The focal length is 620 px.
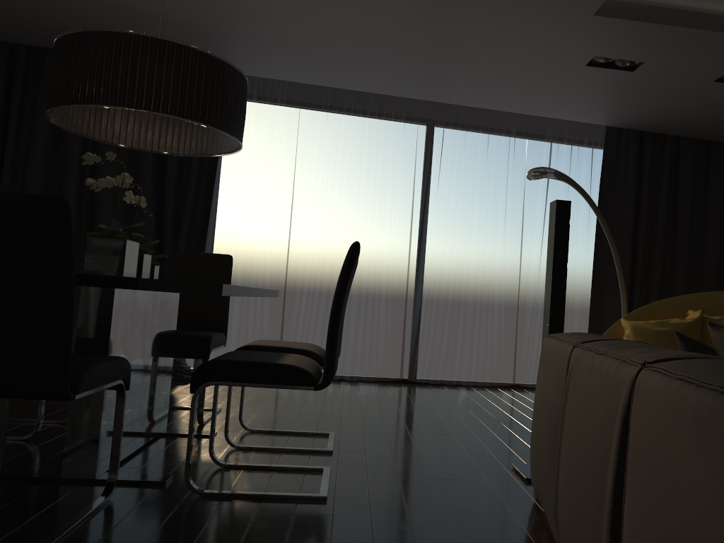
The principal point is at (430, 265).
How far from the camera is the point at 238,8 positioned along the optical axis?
3897 mm

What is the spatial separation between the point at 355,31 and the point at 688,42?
2.13m

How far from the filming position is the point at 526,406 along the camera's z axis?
4898 millimetres

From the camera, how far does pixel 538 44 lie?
4097mm

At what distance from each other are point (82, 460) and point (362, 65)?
11.0ft

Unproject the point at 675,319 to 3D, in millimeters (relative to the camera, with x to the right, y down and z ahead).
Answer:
(1736, 382, 4405)

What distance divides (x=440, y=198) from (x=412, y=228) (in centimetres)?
40

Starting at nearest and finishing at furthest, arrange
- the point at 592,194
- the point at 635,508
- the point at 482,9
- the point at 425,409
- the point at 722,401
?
the point at 722,401
the point at 635,508
the point at 482,9
the point at 425,409
the point at 592,194

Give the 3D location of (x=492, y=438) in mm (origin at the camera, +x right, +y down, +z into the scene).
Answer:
(357, 998, 3595)

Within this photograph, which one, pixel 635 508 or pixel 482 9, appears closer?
pixel 635 508

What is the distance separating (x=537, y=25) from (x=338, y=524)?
309 cm

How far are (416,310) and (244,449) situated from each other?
2.98m

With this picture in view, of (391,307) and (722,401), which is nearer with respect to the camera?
(722,401)

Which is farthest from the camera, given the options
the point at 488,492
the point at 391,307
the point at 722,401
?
the point at 391,307

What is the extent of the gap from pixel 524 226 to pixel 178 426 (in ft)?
12.3

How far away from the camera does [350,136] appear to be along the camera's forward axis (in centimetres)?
572

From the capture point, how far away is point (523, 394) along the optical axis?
5593 mm

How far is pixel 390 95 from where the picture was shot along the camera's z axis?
5317 mm

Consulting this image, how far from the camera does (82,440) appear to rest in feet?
7.51

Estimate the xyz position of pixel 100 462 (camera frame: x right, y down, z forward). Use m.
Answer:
(-1.23, 0.74, 2.32)

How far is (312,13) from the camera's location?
389 centimetres

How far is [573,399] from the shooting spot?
1.70 metres

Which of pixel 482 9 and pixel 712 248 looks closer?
pixel 482 9
